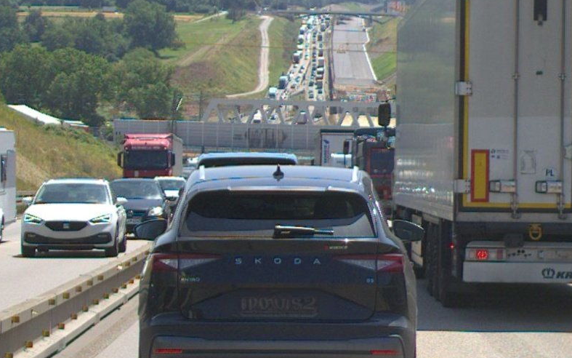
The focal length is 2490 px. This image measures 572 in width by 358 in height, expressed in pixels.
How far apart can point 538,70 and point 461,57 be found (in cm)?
315

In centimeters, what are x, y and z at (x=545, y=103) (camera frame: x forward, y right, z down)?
(2640, 275, -79)

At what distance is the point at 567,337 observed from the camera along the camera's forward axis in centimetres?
2429

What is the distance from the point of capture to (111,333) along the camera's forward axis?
79.5 feet

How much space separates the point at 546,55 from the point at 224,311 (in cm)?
1178

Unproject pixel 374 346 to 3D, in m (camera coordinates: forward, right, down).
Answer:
(15.13, 0.54, 1.01)

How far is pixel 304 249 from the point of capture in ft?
49.7

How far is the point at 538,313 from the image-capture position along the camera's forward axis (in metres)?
28.3

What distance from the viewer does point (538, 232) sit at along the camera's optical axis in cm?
2638

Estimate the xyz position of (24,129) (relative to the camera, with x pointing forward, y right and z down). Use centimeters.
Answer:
(5456, -572, -106)

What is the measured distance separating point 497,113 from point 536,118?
1.68 feet

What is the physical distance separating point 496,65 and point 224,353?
46.1ft

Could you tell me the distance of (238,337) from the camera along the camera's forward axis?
15.1 meters

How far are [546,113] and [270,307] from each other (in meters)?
11.7

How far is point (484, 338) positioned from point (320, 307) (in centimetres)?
891

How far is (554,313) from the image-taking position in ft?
93.0

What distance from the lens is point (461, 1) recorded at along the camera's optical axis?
2967cm

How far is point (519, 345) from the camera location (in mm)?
22987
